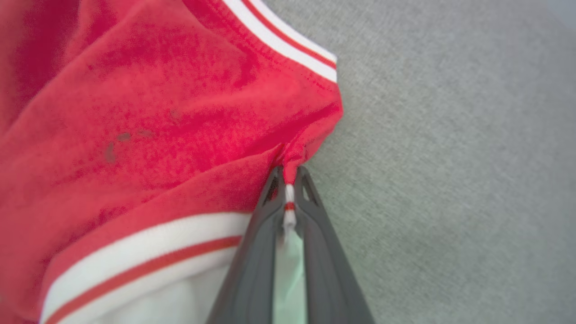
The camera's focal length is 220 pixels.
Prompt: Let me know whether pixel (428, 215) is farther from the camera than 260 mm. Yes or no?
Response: No

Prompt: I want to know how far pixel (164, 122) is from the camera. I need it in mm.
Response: 108 mm or so.

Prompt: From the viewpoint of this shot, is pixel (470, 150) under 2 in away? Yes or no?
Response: No

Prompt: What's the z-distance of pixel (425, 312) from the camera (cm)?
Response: About 13 cm.

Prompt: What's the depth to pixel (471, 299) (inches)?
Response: Pixel (471, 299) sits about 5 in away.

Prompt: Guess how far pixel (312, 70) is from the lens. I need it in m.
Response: Close to 0.12 m.

